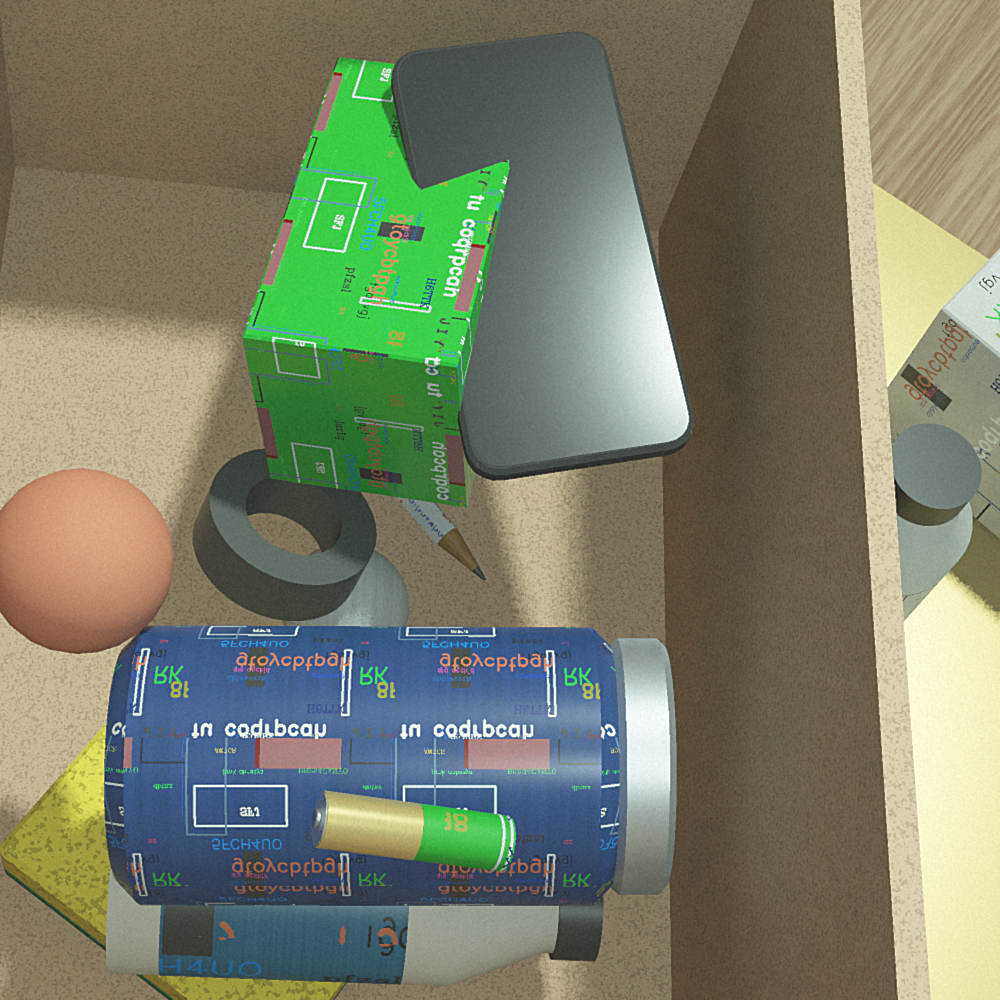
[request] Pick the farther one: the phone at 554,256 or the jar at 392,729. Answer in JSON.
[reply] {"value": "phone"}
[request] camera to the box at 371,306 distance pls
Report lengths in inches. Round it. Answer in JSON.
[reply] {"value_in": 24}
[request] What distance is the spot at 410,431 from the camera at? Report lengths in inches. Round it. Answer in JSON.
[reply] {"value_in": 24}
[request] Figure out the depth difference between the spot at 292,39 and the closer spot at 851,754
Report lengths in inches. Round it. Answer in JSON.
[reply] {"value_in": 7}
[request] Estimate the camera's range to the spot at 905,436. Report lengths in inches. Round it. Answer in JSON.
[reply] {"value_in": 26}
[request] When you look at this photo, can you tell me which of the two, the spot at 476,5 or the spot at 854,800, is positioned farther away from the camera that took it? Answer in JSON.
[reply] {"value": "spot at 476,5"}
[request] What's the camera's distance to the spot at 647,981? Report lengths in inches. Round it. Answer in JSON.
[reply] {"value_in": 26}
